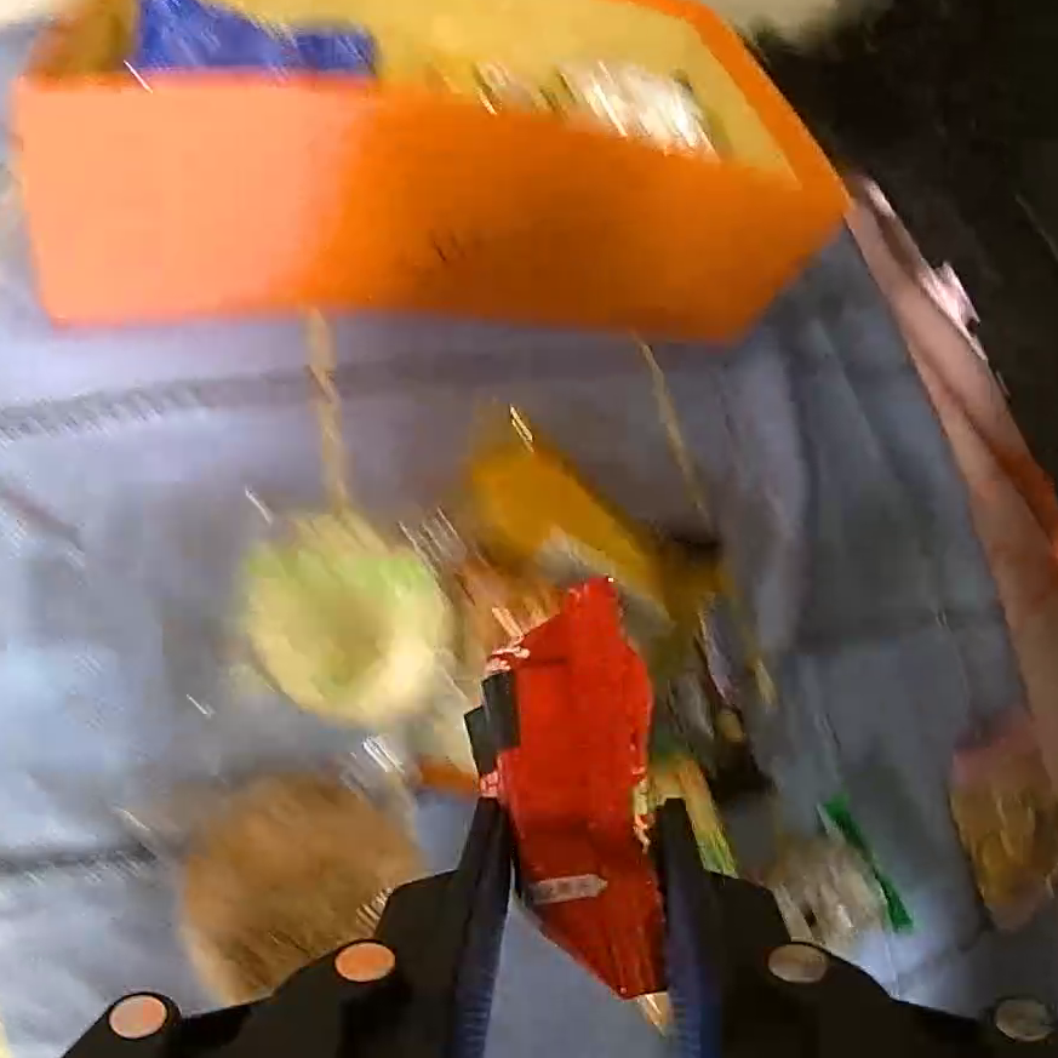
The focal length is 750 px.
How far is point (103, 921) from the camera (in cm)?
18.1
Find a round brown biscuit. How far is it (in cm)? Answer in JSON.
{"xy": [299, 873], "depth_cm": 19.6}
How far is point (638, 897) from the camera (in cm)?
10.5
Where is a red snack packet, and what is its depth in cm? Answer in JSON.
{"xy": [584, 764], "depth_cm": 11.2}
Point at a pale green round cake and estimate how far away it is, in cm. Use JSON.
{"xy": [348, 618], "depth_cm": 21.8}
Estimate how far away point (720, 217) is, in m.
0.277
